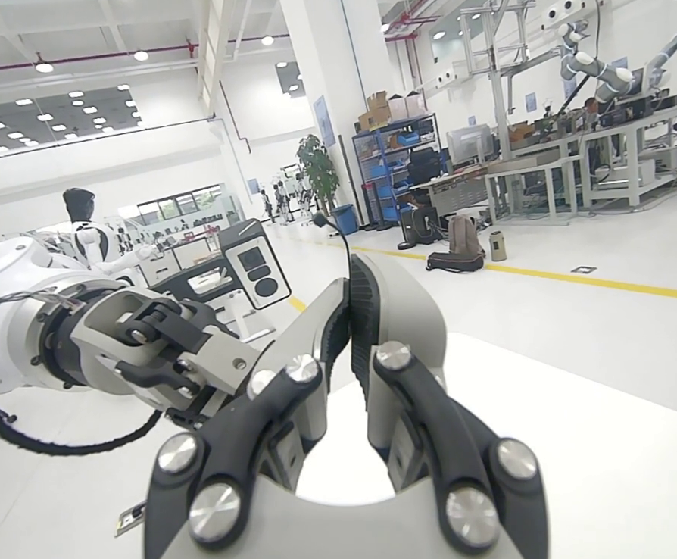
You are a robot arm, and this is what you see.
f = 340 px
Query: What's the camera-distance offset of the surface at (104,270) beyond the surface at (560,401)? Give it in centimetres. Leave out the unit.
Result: 203
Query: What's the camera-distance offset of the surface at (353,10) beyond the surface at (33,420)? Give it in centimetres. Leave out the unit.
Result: 193
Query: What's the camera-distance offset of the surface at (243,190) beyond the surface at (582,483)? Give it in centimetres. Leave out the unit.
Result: 677
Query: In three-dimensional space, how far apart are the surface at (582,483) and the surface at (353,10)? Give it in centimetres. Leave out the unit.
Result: 566
